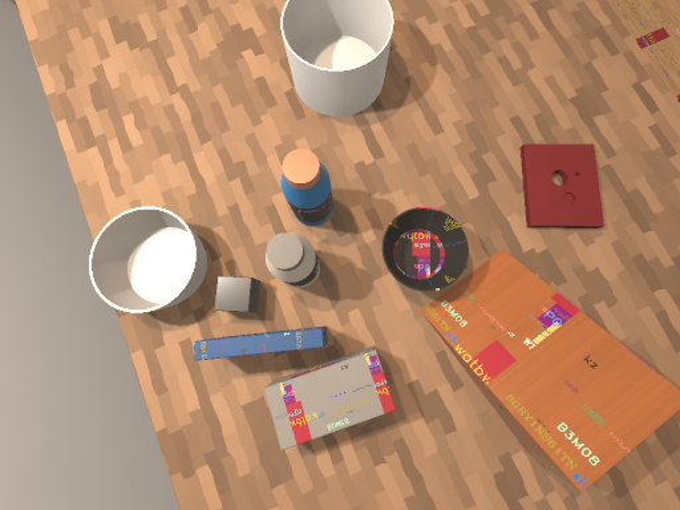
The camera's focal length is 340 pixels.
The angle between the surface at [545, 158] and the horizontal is 0°.
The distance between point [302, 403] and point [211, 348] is 4 inches.
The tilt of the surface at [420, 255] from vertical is 90°.
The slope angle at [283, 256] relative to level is 0°.
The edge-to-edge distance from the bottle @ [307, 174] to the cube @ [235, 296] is 3 inches.
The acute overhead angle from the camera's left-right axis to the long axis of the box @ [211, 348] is 6°.
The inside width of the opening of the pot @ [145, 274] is 4 inches.
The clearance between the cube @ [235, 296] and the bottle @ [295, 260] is 1 inch.
